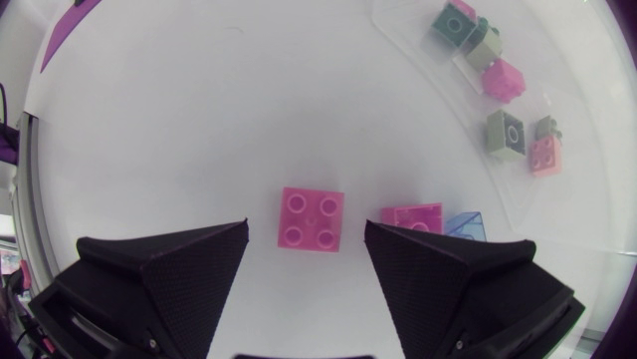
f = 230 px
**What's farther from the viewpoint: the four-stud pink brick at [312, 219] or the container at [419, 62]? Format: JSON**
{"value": "container"}

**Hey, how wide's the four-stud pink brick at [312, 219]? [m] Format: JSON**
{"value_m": 0.031}

